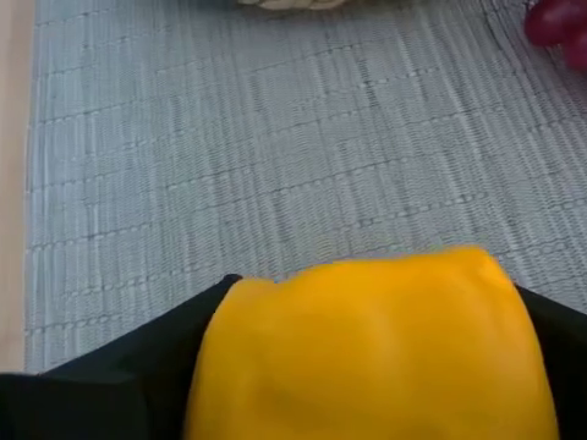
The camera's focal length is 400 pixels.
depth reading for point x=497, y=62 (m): 0.147
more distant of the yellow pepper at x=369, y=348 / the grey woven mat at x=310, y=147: grey woven mat
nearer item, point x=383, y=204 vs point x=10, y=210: point x=383, y=204
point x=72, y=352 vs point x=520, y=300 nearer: point x=520, y=300
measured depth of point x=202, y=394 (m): 0.071
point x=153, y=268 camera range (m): 0.140
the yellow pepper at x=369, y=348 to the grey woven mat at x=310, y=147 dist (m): 0.094
